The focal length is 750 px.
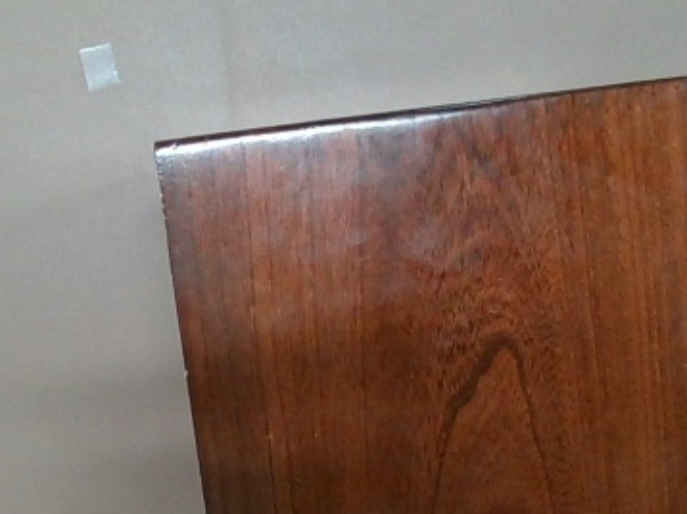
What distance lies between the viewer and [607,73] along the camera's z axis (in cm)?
58.4

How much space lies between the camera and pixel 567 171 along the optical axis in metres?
0.37

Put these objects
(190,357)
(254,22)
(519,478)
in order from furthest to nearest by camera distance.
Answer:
(254,22)
(519,478)
(190,357)

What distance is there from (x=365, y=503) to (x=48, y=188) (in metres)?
0.33

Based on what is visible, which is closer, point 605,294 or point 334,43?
point 605,294

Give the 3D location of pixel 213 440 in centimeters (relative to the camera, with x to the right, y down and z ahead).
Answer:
(-6.5, 9.2, 36.1)

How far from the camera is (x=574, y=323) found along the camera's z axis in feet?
1.23

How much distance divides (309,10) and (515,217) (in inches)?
10.40

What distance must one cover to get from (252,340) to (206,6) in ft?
0.95

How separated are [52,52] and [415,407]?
0.37 meters

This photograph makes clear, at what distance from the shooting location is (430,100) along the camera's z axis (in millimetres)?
569

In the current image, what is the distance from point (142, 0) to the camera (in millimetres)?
536

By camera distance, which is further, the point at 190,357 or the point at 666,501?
the point at 666,501

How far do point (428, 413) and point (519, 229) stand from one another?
9.9cm

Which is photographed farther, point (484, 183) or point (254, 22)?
point (254, 22)

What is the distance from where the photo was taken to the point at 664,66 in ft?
1.93

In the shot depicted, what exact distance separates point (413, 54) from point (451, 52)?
0.091 ft

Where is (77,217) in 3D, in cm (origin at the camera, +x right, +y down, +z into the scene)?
(-19.9, -3.0, 54.2)

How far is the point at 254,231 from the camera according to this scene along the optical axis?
355 millimetres

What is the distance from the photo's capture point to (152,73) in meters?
0.54

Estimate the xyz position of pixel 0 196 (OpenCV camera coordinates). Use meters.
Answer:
(-0.256, -0.046, 0.534)

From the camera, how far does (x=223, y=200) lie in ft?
1.15

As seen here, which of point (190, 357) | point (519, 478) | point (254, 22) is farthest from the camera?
point (254, 22)
